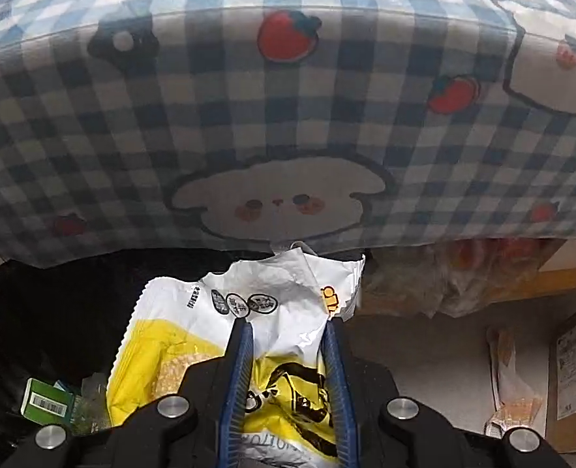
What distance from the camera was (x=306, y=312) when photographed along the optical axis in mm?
120

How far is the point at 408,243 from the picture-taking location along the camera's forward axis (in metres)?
0.277

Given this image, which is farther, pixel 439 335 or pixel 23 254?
pixel 439 335

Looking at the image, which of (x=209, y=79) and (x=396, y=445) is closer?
(x=396, y=445)

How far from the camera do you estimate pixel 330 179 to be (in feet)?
0.698

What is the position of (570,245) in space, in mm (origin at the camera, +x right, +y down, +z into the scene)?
(307, 12, 360)

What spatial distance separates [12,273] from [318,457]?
31.5 centimetres

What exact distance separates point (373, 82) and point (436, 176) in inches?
3.08

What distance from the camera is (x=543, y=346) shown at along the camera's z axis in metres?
0.518

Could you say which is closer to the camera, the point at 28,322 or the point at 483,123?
the point at 483,123

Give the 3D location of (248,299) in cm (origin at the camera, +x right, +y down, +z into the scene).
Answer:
(-1.3, 2.1, 12.9)

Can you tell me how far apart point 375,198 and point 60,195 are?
186 millimetres

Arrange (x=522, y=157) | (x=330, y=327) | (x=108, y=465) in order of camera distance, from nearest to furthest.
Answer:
(x=108, y=465) → (x=330, y=327) → (x=522, y=157)

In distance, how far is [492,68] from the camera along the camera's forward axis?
5.93 inches

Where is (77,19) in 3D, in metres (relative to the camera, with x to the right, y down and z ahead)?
(-0.086, -0.087, 0.132)

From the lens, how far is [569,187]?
8.76 inches

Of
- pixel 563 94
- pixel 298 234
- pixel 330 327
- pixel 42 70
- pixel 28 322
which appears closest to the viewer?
pixel 330 327

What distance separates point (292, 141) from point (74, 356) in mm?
356

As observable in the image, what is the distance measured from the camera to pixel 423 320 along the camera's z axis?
0.547 m

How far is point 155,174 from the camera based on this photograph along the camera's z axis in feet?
0.669

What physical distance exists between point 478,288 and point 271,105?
28.8 centimetres

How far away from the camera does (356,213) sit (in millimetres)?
238

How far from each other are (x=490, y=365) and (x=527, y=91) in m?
0.469
